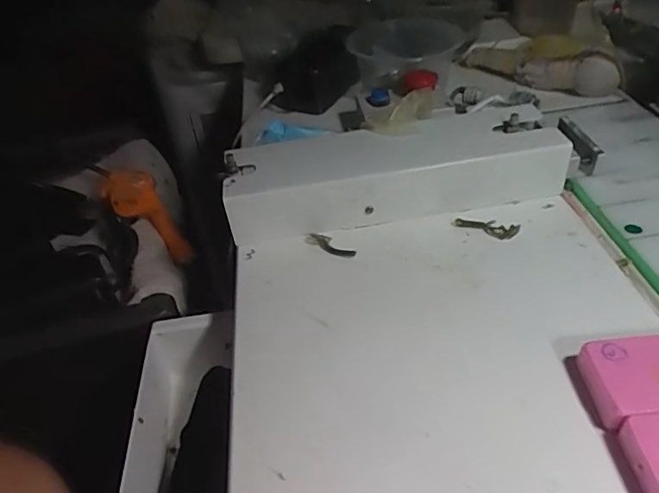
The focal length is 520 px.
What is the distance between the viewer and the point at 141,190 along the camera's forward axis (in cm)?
55.2

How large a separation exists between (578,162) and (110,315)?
16.20 inches

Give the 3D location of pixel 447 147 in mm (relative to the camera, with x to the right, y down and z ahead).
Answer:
(90, -76, 399)

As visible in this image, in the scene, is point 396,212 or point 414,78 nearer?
point 396,212

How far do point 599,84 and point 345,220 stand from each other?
333 mm

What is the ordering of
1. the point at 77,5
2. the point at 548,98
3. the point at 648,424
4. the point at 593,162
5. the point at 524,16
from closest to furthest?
1. the point at 648,424
2. the point at 593,162
3. the point at 548,98
4. the point at 524,16
5. the point at 77,5

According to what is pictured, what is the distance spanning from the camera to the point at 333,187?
0.373 meters

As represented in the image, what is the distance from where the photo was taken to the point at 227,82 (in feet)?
2.560

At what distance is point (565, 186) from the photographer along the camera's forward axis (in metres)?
0.404

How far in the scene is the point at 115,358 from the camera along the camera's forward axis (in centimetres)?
48.3

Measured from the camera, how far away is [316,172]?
380 millimetres

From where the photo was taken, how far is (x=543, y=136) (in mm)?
384

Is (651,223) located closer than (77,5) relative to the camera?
Yes

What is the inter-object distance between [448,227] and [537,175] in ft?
0.258

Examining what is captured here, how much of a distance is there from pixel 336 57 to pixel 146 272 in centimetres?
27.5

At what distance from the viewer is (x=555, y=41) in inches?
25.33

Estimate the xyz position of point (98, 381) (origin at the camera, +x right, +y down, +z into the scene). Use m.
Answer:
(-0.224, 0.131, 0.507)

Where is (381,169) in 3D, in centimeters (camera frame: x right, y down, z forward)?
(3.7, -5.5, 37.2)

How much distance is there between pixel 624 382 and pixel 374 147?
23.1 centimetres

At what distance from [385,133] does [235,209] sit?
0.138 meters

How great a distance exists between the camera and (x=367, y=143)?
40.8 cm

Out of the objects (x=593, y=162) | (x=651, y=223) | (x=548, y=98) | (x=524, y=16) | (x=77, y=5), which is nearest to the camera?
(x=651, y=223)

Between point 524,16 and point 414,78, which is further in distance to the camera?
point 524,16
